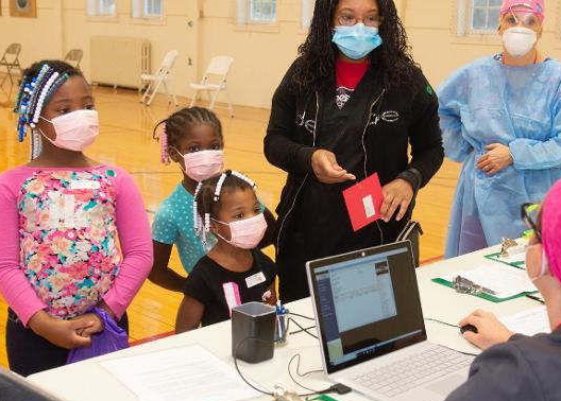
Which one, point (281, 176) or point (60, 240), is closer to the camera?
point (60, 240)

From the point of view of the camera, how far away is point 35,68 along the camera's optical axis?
238 cm

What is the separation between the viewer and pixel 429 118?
268 cm

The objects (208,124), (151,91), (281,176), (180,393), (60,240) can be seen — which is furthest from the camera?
(151,91)

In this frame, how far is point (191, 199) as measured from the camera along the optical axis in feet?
9.37

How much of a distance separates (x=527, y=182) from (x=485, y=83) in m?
0.44

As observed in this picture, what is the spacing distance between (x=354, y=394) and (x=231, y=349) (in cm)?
39

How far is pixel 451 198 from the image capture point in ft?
23.7

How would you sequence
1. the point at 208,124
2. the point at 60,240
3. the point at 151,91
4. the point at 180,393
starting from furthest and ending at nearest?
the point at 151,91 → the point at 208,124 → the point at 60,240 → the point at 180,393

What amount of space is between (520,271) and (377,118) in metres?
0.76

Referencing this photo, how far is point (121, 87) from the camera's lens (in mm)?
15703

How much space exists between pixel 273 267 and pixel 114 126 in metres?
8.66

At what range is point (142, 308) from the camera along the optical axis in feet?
13.7

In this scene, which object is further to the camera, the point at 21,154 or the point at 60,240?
the point at 21,154

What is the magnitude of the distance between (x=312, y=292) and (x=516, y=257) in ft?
4.60

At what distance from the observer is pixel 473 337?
205 cm

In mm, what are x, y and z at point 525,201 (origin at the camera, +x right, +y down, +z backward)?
(983, 2, -3154)

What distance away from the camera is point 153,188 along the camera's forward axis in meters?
7.00

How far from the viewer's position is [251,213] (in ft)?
8.52

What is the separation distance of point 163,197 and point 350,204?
14.1 feet

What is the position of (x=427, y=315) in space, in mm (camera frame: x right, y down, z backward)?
(427, 335, -2293)

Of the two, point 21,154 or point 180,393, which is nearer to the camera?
point 180,393

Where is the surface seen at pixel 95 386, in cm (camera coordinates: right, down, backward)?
(-41, 41, -176)
